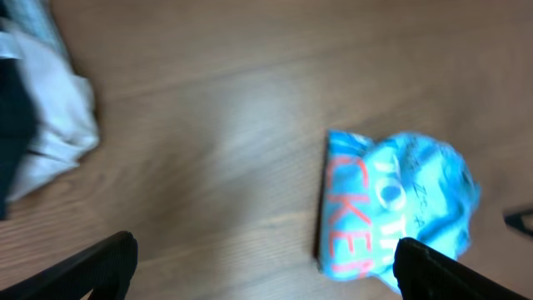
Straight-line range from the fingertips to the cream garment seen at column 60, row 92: 28 cm.
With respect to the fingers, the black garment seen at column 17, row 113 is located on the left.
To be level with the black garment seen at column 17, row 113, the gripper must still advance 17 cm.
